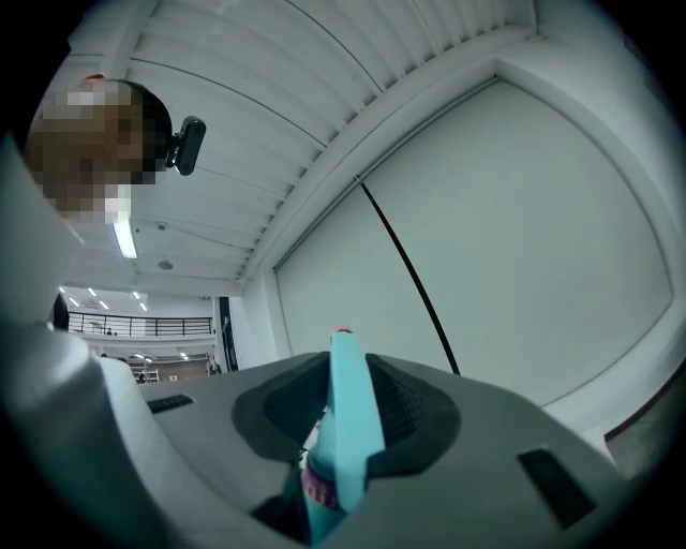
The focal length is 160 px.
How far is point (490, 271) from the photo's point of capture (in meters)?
0.764

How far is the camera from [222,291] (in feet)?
9.029

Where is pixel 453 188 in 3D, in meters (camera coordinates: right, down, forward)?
(0.736, -0.610, 0.910)

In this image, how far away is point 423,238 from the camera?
104.8cm

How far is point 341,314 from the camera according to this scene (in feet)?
4.908

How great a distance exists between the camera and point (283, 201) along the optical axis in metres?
1.805

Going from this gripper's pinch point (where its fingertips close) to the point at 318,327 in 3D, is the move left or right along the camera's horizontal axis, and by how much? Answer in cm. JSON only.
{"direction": "left", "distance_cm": 29.5}

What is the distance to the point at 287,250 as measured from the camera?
217.7cm

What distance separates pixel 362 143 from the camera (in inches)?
46.63

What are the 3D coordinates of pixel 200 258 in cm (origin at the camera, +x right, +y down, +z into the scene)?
(-229.3, -28.4, 203.0)

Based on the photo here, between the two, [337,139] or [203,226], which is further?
[203,226]

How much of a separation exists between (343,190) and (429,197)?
0.884 m

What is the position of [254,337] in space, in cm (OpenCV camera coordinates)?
(-157.3, 103.0, 245.1)

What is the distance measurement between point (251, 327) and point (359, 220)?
2574 millimetres

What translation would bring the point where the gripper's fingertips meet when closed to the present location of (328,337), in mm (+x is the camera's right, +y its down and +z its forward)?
(-179, 564, 1484)

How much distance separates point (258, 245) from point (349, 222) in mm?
1554

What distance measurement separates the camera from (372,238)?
132.9 centimetres

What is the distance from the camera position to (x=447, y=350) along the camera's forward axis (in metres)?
0.891

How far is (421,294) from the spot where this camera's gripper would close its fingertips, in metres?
1.070

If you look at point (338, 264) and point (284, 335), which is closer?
point (338, 264)

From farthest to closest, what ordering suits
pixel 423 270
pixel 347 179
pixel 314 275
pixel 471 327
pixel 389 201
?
pixel 314 275
pixel 347 179
pixel 389 201
pixel 423 270
pixel 471 327

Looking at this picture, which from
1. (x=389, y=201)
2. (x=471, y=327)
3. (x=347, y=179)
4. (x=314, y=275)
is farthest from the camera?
(x=314, y=275)

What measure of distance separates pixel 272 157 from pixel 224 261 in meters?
1.902

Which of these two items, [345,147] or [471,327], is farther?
[345,147]

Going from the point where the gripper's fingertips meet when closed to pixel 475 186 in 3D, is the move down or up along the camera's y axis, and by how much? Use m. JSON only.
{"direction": "up", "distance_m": 0.651}

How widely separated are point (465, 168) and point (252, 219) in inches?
90.07

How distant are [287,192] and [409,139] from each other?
140.5cm
